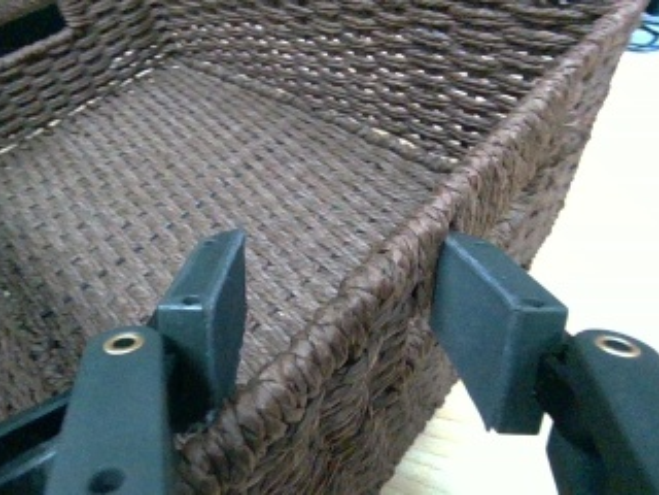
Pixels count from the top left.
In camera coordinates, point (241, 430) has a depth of 6.2 centimeters.
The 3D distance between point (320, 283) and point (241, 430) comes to 17.0 centimeters.
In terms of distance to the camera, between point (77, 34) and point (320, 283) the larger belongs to point (77, 34).
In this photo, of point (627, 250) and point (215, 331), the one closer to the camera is point (215, 331).
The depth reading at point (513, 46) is 21.8 centimeters.
